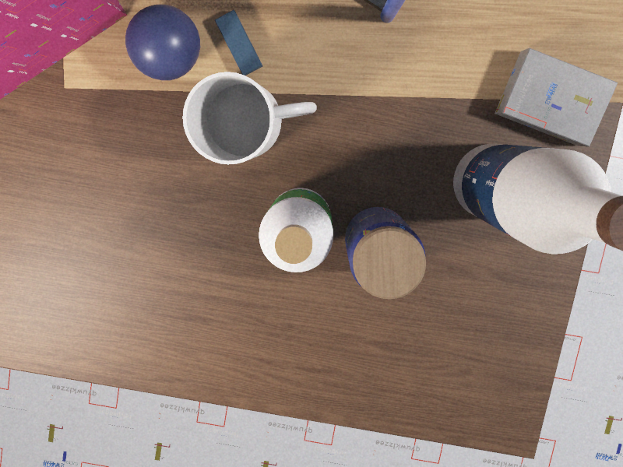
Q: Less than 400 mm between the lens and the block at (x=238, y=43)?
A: no
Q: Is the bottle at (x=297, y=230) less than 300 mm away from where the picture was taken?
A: no
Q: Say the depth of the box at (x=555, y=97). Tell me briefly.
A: That's 594 mm.
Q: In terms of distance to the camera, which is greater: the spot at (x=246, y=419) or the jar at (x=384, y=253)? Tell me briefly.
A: It's the spot at (x=246, y=419).
